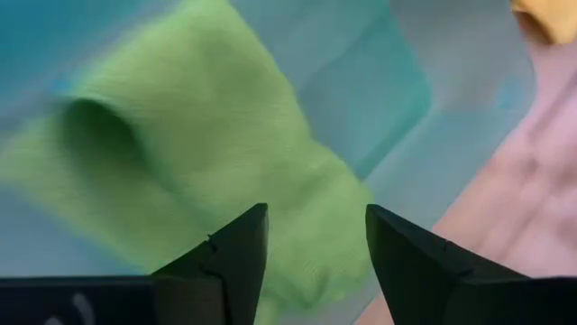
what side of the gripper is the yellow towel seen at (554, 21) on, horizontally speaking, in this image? right
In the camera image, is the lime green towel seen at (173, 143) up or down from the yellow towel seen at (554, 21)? down
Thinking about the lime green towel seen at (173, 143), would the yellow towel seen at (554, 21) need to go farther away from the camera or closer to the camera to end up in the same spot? closer
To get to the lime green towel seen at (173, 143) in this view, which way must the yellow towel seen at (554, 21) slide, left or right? left
